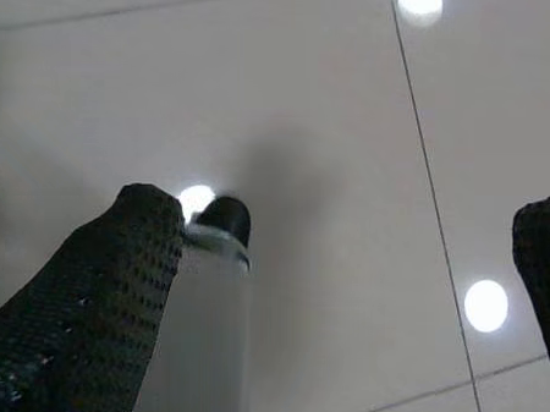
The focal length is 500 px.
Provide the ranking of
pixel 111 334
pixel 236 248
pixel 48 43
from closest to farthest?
pixel 111 334, pixel 236 248, pixel 48 43

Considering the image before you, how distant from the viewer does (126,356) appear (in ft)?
0.253

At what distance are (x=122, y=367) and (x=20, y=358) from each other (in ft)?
0.061

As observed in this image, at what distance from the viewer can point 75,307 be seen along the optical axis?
6.6 centimetres

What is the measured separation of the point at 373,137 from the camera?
1.995 ft

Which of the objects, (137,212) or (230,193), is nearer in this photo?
(137,212)

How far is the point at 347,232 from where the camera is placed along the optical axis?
0.615 meters

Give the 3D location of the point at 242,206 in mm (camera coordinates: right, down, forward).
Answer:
(-38, -1, 594)

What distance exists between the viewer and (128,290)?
77 mm

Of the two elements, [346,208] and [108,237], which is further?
[346,208]

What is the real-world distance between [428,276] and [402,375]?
0.426 ft

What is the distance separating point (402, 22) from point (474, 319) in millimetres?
396

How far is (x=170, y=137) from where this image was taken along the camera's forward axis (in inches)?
23.23

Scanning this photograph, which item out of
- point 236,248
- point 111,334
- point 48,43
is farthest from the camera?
point 48,43

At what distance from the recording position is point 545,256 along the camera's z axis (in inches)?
3.35

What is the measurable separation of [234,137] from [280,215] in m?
0.111

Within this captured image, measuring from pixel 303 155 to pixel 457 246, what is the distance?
9.18 inches

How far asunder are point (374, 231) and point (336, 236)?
49mm

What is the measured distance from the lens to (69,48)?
1.886 ft

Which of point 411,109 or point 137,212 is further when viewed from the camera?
point 411,109

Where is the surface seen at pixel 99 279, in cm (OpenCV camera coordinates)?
(-2.4, 1.0, 7.0)

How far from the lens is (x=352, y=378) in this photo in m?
0.621

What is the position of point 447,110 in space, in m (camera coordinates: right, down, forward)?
(0.224, -0.123, 0.610)
